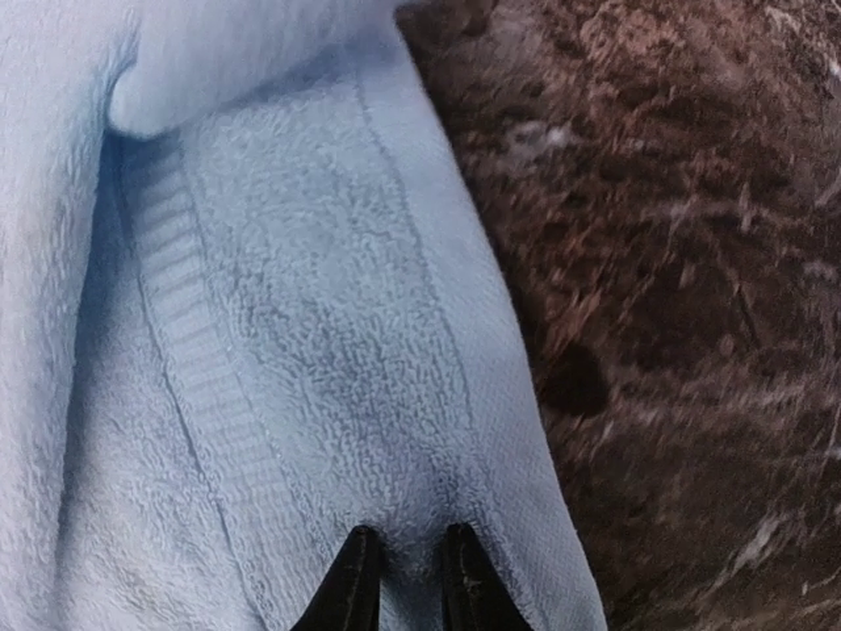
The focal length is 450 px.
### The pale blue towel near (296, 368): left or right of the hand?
Left.

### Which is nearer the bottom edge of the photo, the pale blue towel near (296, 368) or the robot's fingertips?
The robot's fingertips.

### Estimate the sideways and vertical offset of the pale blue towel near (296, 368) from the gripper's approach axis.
Left 24mm / up 37mm.

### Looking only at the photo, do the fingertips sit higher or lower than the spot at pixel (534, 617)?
Higher.

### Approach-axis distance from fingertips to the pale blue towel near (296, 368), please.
Approximately 17mm.

